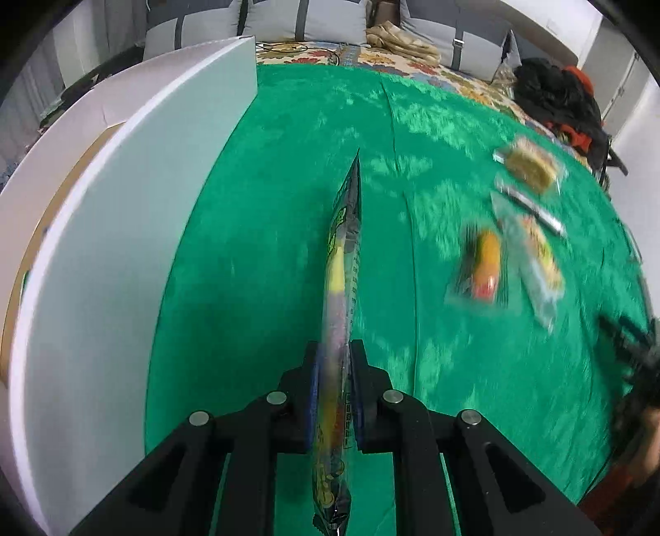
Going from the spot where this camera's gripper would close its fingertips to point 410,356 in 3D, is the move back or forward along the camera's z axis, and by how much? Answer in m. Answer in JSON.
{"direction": "forward", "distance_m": 0.021}

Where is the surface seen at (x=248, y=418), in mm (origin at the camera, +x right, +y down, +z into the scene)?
(-25, 39, 64)

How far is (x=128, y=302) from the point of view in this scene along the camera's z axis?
0.112 m

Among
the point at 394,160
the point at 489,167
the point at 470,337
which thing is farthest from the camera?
the point at 489,167

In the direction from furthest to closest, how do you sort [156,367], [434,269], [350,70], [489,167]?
1. [350,70]
2. [489,167]
3. [434,269]
4. [156,367]

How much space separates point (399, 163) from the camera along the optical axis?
232 millimetres

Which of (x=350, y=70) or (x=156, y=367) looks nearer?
(x=156, y=367)

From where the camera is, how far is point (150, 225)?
0.420 feet

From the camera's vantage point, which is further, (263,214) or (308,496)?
(263,214)

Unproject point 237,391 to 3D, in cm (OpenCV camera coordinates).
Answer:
(-5.6, 6.3, 13.4)

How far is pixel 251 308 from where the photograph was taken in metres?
0.156

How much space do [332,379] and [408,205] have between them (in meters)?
0.164

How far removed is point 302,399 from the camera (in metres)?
0.076

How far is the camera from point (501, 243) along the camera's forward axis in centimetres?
19.7

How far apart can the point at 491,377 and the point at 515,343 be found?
0.125 ft

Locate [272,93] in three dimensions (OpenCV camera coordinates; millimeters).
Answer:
(-89, -279, 290)

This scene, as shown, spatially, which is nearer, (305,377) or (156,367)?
(305,377)

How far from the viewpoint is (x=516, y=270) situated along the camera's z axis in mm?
184

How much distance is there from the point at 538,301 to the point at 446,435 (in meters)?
0.182

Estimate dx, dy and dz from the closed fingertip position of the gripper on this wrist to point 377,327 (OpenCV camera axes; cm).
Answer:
(2.8, -0.7, 2.8)

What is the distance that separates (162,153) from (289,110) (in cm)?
20.5

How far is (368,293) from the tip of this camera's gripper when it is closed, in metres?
0.052

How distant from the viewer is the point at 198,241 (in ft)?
0.568

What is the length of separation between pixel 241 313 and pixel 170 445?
0.358 feet

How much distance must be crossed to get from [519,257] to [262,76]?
46.6 centimetres

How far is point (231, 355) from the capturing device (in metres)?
0.142

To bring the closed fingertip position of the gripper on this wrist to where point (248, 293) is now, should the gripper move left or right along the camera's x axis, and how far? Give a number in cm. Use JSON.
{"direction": "left", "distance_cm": 5.5}
